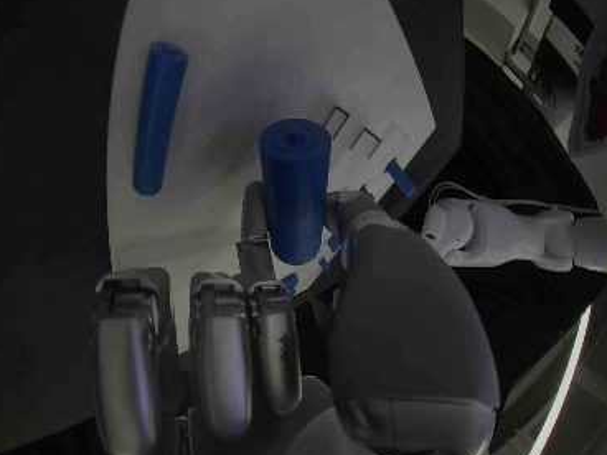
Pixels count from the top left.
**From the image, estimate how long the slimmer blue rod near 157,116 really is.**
5.1cm

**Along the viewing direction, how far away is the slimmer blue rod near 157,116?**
6.5cm

